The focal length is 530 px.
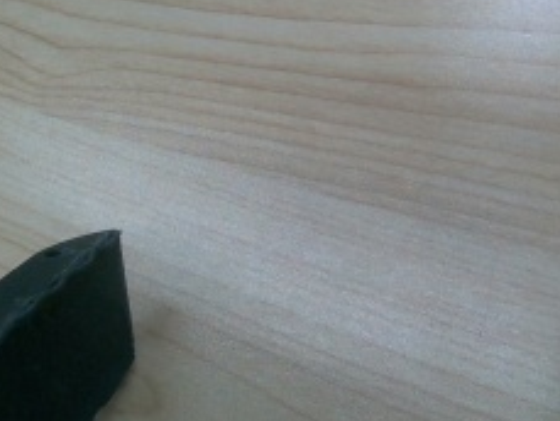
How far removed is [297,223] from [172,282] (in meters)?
0.03

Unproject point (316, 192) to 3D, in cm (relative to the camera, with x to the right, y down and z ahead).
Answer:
(0.8, -0.4, 11.0)

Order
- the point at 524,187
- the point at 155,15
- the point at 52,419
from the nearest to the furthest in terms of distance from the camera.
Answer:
1. the point at 52,419
2. the point at 524,187
3. the point at 155,15

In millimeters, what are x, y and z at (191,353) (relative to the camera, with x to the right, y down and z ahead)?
(-15, 26, 98)

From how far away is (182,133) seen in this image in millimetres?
120

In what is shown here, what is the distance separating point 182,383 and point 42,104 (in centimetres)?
7.3

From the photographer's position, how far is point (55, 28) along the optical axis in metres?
0.14

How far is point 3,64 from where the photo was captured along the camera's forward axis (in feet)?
0.45

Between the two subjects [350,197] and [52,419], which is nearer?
[52,419]

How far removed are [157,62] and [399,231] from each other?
0.07 meters

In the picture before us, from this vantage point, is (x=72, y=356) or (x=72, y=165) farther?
(x=72, y=165)

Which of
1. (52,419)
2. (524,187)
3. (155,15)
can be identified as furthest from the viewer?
(155,15)

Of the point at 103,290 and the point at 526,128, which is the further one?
the point at 526,128

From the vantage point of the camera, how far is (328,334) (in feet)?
0.32

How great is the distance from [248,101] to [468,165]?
51 mm

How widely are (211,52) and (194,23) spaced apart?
1.1 cm

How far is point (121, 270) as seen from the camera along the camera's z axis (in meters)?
0.08

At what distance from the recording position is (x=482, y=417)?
86mm

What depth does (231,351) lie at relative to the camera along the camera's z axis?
97mm

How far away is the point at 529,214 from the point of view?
0.10 metres

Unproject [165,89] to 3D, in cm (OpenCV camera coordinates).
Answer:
(-2.6, -2.8, 12.7)

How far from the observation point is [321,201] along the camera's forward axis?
4.28 inches

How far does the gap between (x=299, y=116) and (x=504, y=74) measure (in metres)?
0.05
